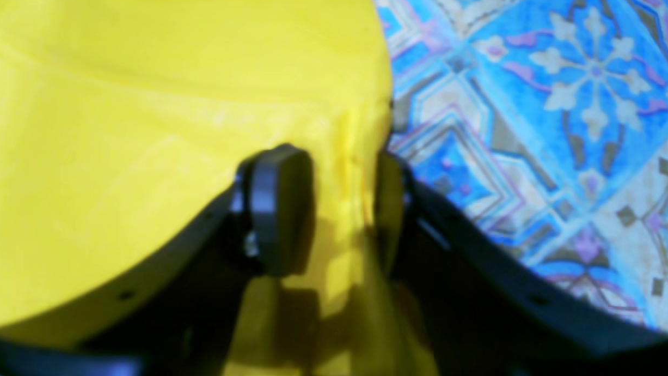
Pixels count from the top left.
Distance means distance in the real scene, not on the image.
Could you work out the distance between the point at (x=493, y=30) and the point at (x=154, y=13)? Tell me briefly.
They're about 15.4 centimetres apart.
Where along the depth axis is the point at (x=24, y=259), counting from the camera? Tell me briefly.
The point at (x=24, y=259) sits about 10.9 centimetres away.
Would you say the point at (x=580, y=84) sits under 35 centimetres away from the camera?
yes
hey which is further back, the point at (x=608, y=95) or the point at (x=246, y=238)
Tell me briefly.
It's the point at (x=608, y=95).
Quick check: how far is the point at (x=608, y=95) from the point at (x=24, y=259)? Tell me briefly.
They're about 26.2 centimetres apart.
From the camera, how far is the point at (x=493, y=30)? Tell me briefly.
About 14.3 centimetres from the camera.
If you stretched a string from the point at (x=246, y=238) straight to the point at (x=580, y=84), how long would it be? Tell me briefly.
approx 16.8 centimetres
